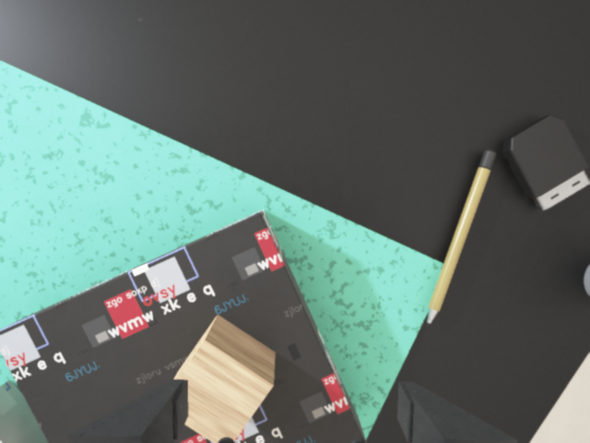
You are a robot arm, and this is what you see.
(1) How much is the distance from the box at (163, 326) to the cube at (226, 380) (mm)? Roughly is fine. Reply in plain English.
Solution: The segment joining the box at (163, 326) and the cube at (226, 380) has a length of 55 millimeters.
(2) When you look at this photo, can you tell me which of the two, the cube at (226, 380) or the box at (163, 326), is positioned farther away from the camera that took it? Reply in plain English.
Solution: Between the cube at (226, 380) and the box at (163, 326), the greater distance from the camera belongs to the box.
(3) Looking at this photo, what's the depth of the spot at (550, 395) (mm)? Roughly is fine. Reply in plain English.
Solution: The distance between the lens and the spot at (550, 395) is 267 millimeters.
